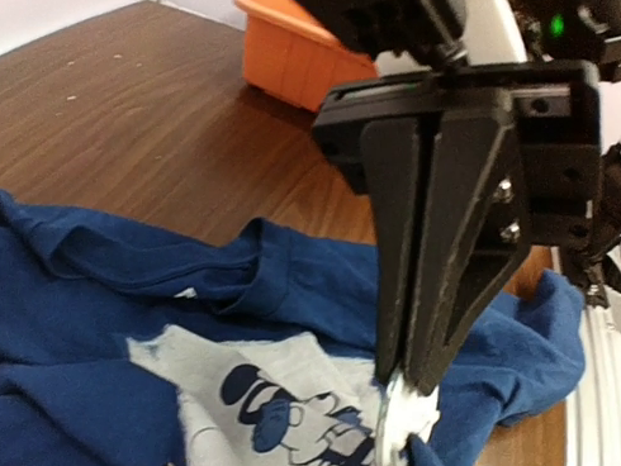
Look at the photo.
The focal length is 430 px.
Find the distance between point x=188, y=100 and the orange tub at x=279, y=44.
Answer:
roughly 11 cm
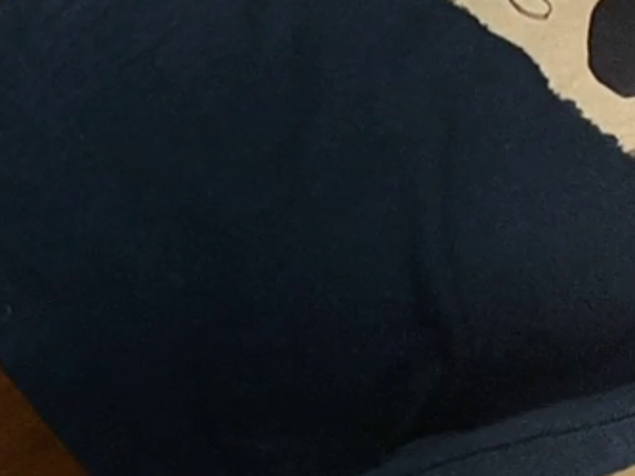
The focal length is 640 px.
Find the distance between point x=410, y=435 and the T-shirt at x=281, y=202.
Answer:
roughly 11 cm
